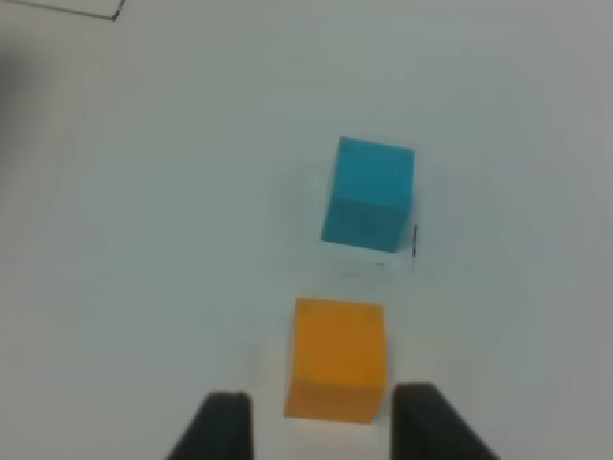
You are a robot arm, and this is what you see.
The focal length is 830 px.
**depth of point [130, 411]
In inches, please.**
14.4 in

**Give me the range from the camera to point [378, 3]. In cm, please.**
57.5 cm

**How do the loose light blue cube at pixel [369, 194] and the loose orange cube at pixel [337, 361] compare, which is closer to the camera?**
the loose orange cube

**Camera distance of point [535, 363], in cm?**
41.3 cm

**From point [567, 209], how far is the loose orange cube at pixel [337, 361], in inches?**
7.8 in

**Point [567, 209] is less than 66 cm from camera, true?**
yes

